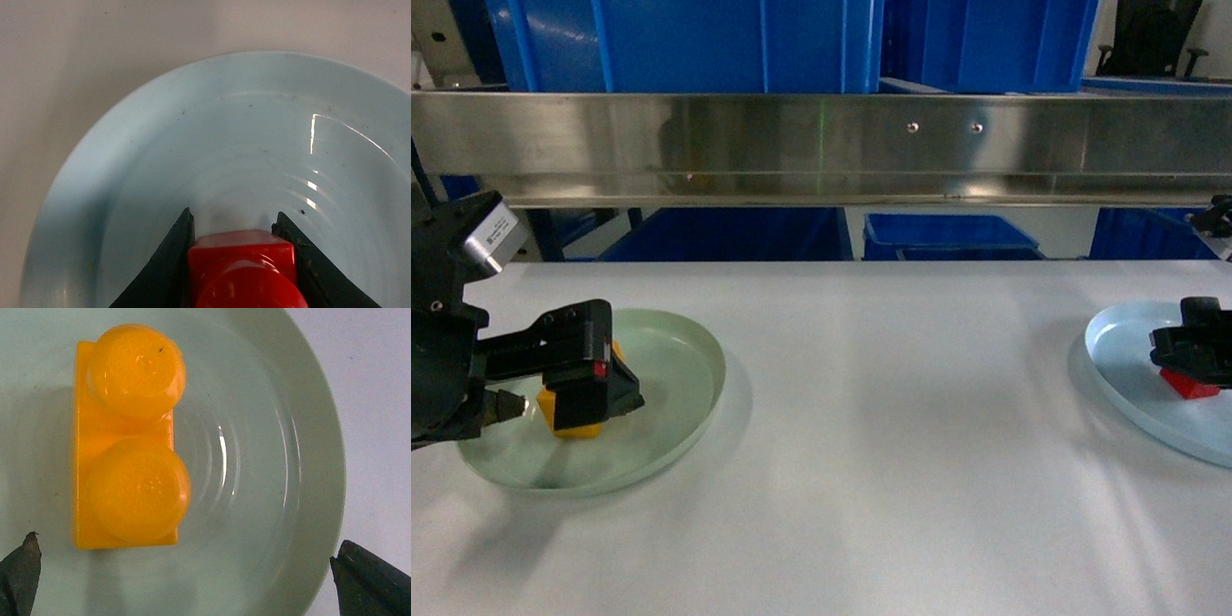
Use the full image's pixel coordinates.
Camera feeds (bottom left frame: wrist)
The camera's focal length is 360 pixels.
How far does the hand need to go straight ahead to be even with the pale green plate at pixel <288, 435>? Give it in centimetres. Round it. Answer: 7 centimetres.
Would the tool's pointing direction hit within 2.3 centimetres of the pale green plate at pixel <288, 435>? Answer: No.
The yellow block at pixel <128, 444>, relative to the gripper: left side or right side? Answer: Left.
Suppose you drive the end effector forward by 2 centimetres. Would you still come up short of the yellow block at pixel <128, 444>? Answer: No.
